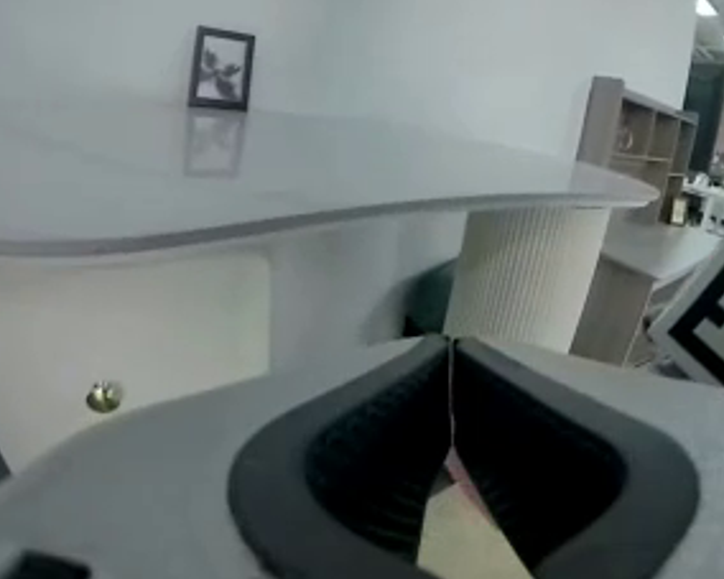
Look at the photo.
[request] If you measured from the camera, how much farther would point x=539, y=366 be than point x=681, y=414 (centimeters)? Format: JSON
[reply] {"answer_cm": 3.0}
[request] Okay, point x=166, y=98 versus point x=126, y=235: which one's closer to the camera? Format: JSON
[reply] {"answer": "point x=126, y=235"}
[request] Report the point-to-point distance between point x=271, y=133 and point x=166, y=36. [centimeters] Format: JSON
[reply] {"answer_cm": 32.4}
[request] Looking at this photo, what's the depth of point x=166, y=36 (centimeters)? Format: JSON
[reply] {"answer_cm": 59.0}
[request] Please report the distance between the lens and point x=271, y=133. [centimeters] Format: JSON
[reply] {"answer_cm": 54.3}
